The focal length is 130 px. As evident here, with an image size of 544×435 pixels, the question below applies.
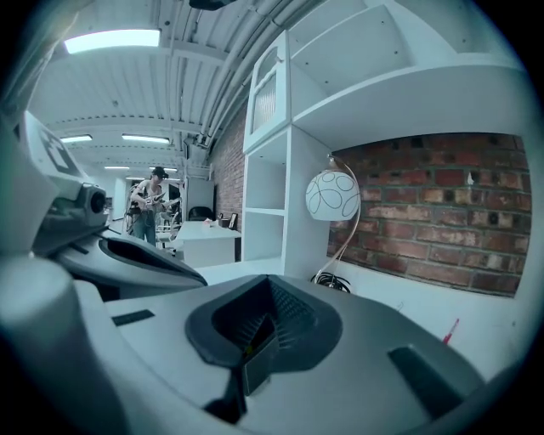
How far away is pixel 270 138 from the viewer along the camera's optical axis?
394 mm

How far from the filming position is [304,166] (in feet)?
1.160

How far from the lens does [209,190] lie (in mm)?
2340

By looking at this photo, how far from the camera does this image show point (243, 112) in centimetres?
146.7

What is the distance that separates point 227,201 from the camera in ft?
5.919

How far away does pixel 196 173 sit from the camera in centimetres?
294.7

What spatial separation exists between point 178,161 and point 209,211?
3.207 meters

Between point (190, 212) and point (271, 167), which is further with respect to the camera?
point (190, 212)

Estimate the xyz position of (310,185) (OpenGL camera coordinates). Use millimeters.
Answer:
(95, 65, -297)

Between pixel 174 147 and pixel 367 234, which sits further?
pixel 174 147

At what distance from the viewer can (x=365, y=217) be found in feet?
1.363

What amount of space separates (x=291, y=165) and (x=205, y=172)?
3365mm

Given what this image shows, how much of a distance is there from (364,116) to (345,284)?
51.3 centimetres

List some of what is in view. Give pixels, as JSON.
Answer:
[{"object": "dark sheet", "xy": [254, 364]}, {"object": "person", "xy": [147, 228]}]

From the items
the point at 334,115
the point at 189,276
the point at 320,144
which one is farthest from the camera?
the point at 320,144

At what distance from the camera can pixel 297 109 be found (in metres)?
0.323

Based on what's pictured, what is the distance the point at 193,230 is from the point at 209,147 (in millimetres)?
2655

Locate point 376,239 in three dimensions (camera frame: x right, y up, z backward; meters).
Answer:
(0.377, -0.095, -0.381)
